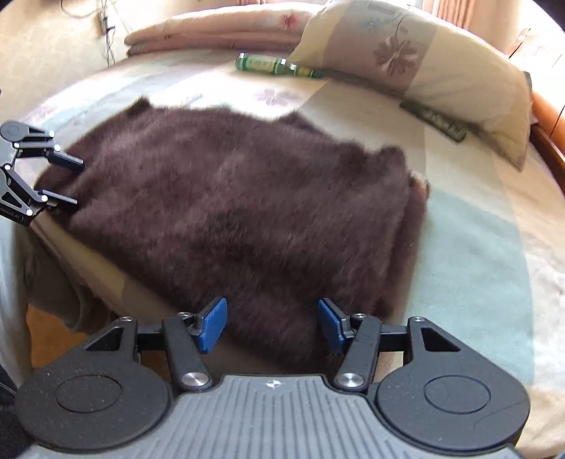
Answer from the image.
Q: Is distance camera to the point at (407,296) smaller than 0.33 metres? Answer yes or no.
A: Yes
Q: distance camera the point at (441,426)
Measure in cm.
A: It's roughly 3.6 centimetres from the lens.
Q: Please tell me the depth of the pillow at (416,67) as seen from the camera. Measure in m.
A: The pillow at (416,67) sits about 0.435 metres away.
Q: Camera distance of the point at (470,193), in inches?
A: I'd estimate 11.9 inches.
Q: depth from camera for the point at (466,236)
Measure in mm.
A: Maybe 248 millimetres.
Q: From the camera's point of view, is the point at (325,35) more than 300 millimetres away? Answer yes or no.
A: Yes
